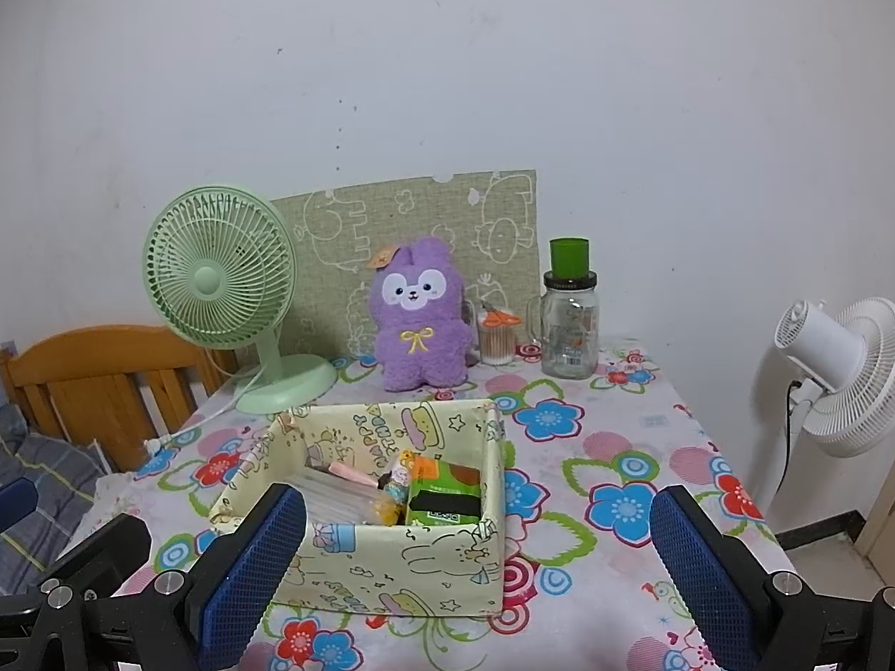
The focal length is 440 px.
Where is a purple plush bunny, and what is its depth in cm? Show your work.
Position in the image: (418, 291)
Edges: (375, 321), (460, 308)
Size in pixels = sqrt((460 - 375)^2 + (321 - 308)^2) = 86 px
Actual size ≈ 12.0 cm
Depth = focal length * actual size / size in pixels = 440 * 12.0 / 86 = 61.4 cm
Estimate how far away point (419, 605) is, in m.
0.262
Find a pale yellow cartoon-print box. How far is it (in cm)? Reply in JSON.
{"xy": [346, 569], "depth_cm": 24.6}
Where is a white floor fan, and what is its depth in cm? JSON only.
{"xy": [835, 397], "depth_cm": 54.4}
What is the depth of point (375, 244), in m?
0.660
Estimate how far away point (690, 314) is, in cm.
69.8
